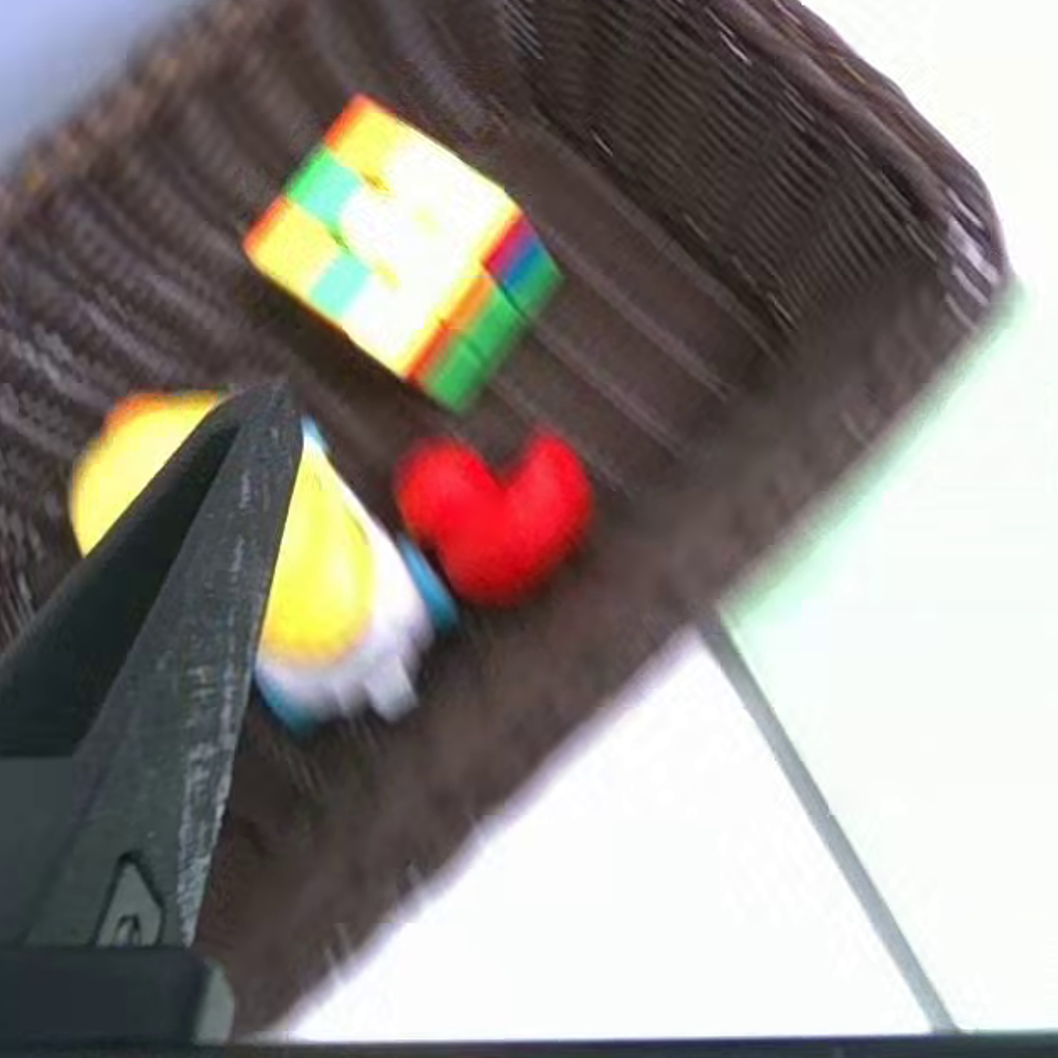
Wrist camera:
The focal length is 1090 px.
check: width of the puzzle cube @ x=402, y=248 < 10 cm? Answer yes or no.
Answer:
yes
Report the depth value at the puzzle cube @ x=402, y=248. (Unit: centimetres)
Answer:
30.6 cm
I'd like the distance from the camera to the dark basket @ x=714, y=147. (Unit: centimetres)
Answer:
31.2 cm
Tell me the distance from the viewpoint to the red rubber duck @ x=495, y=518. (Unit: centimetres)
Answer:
30.1 cm
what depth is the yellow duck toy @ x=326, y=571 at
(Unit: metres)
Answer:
0.276 m
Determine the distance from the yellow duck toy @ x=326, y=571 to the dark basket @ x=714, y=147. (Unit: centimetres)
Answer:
16.0 cm
